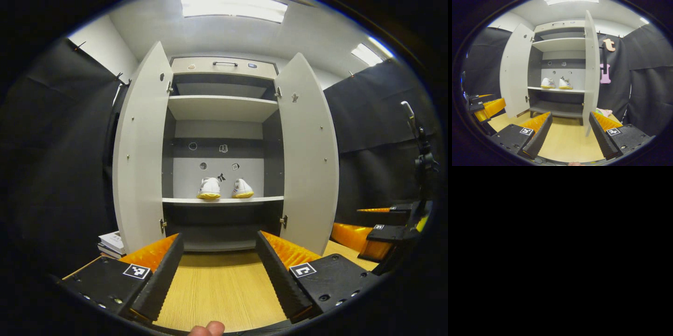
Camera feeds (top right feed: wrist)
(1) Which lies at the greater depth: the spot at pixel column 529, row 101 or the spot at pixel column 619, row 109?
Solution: the spot at pixel column 619, row 109
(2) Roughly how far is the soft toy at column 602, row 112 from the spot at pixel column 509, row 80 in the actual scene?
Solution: ~83.8 cm
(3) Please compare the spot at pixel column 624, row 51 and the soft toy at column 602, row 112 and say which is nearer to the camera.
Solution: the soft toy at column 602, row 112
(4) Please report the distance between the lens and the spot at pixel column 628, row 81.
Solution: ~76.9 cm
